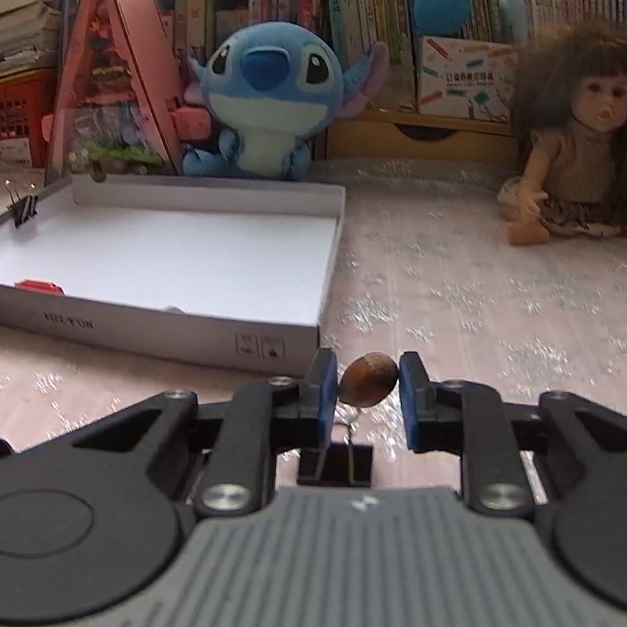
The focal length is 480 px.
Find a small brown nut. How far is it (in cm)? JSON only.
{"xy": [367, 391], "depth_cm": 14.2}
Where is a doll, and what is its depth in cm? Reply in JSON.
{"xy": [587, 110], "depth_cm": 43.1}
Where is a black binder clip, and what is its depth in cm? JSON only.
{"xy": [23, 207], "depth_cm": 35.3}
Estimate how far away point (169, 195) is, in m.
0.440
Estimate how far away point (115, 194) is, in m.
0.439
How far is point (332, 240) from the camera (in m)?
0.403
